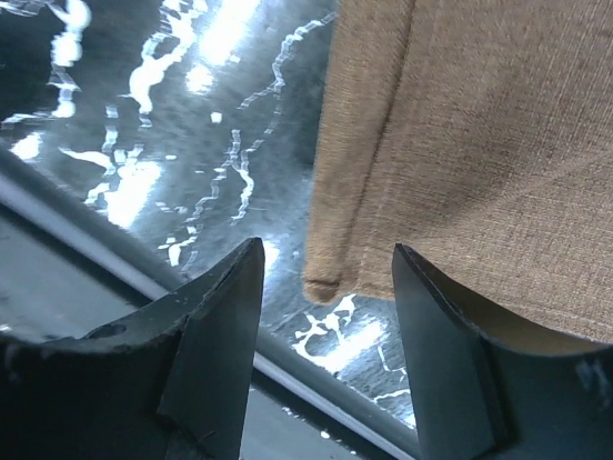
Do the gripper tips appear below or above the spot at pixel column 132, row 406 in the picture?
above

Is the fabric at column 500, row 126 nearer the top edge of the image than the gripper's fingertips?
yes

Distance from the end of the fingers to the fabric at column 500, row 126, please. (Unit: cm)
7.3 centimeters

